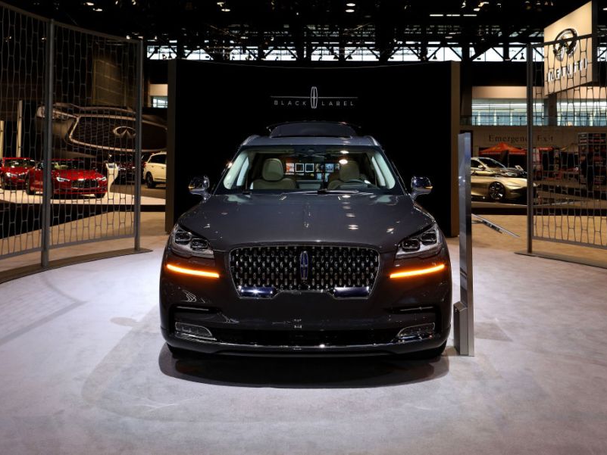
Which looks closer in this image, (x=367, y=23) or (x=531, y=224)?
(x=531, y=224)

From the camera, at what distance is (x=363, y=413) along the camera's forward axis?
278 cm

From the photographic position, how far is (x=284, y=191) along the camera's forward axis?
405cm

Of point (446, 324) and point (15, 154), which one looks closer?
point (446, 324)

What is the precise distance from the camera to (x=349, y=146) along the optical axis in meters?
4.44

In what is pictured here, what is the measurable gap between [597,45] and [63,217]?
10754 millimetres

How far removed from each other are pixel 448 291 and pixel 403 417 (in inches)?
27.3

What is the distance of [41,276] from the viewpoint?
640 centimetres

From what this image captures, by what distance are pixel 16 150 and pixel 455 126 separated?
22.5ft

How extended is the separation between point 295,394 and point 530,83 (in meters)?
6.30

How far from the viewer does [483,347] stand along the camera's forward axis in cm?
382

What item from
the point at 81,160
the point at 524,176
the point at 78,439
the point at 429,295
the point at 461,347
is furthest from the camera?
the point at 524,176

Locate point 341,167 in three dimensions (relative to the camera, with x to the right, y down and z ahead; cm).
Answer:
(27, -43, 439)

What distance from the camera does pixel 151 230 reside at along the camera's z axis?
36.1 ft

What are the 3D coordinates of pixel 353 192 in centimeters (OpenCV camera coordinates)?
(33, -23, 396)

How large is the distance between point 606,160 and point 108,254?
21.3ft

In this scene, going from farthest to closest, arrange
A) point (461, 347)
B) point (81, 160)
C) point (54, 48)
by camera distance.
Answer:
point (81, 160) > point (54, 48) > point (461, 347)

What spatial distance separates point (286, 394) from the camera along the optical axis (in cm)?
304

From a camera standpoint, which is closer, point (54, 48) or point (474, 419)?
point (474, 419)

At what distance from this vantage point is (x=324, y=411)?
2809 millimetres

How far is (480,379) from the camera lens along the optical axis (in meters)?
3.23

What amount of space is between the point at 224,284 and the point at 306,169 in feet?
8.35

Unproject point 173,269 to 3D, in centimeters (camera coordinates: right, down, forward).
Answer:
(-66, 21, 310)
